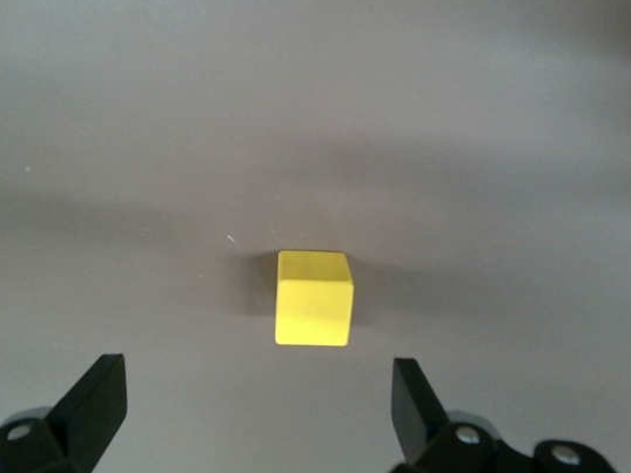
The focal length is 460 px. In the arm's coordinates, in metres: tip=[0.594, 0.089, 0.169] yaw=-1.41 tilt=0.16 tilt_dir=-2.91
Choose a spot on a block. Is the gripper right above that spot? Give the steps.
Block: at (314, 315)
Where the gripper would land: (273, 220)
Gap right in the image ≈ 0.027 m
Gap up in the image ≈ -0.051 m
Image right, in the arm's axes = (cos(yaw), sin(yaw)) = (cos(-1.41), sin(-1.41)) = (0.160, -0.987)
Image up, in the arm's axes = (-sin(yaw), cos(yaw)) = (0.987, 0.160)
Move = gap right * image right + gap up * image up = 0.027 * (0.160, -0.987) + (-0.051) * (0.987, 0.160) = (-0.046, -0.035) m
Target = tip + move = (0.594, 0.089) + (-0.046, -0.035) = (0.548, 0.054) m
Length of the move = sqrt((-0.046)^2 + (-0.035)^2) = 0.058 m
Lined up (within 0.02 m)? 0.058 >= 0.02, so no
